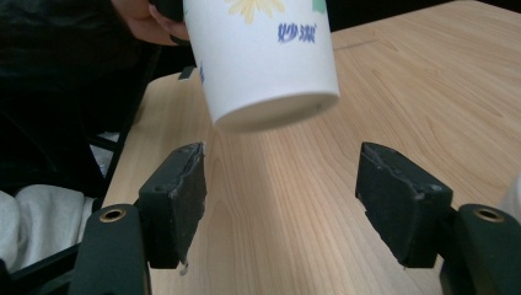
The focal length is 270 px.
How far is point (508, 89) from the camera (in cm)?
28.3
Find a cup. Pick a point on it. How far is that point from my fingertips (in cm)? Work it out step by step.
Where the fingertips would meet: pixel (281, 163), depth ≈ 11.2 cm
Cup: pixel (270, 74), depth ≈ 8.9 cm
Forward = object depth − fingertip depth = 8.9 − 11.2 = -2.3 cm
Right of the fingertips ≈ -0.5 cm
Down from the fingertips ≈ -3.1 cm
Distance = √(forward² + right² + down²) = √((-2.3)² + (-0.5)² + (-3.1)²) = 3.9 cm
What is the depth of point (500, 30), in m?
0.374
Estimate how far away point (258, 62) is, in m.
0.089
